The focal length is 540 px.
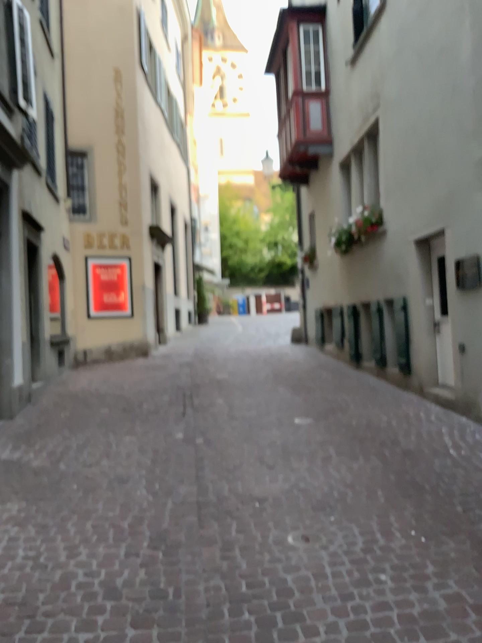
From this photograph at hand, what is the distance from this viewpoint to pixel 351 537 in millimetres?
3043

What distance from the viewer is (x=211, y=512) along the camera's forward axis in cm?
350

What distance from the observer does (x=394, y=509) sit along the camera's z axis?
3377mm

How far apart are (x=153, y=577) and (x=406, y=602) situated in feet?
4.01

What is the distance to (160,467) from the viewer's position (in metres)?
4.37

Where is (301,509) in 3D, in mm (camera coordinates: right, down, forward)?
(380, 1218, 3471)

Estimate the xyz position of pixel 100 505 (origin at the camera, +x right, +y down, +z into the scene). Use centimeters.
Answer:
(-95, 124, 363)

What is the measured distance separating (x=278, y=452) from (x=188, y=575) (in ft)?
6.52

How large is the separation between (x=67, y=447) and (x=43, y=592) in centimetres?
232

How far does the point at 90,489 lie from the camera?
3.89 meters

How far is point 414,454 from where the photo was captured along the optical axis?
4.33 metres

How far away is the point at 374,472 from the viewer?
13.3ft

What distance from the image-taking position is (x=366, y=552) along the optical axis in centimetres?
286

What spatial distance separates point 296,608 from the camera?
2.43 metres

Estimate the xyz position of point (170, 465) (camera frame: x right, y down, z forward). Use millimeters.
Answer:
(-583, 1185, 4430)
